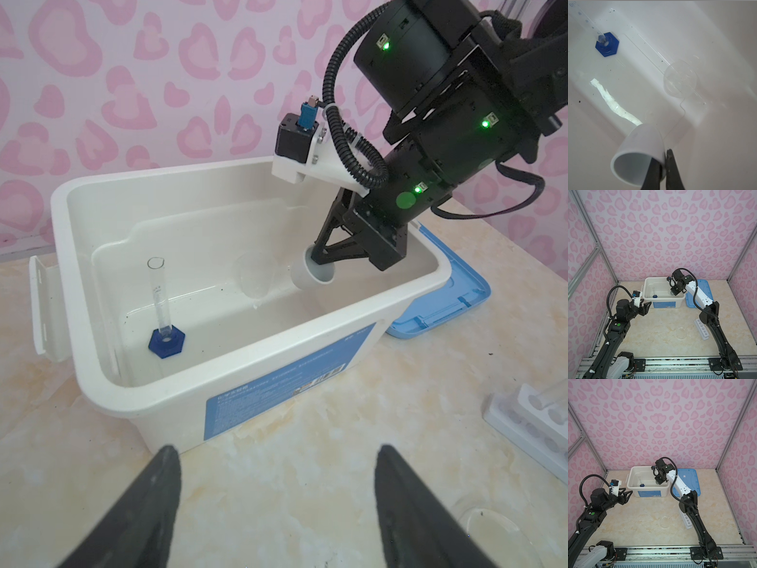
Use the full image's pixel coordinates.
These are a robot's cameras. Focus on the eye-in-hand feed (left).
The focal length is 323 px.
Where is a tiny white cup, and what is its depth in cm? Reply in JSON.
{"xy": [307, 278], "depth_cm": 35.9}
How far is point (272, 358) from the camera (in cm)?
21.9
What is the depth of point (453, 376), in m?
0.44
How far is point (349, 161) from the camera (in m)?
0.25
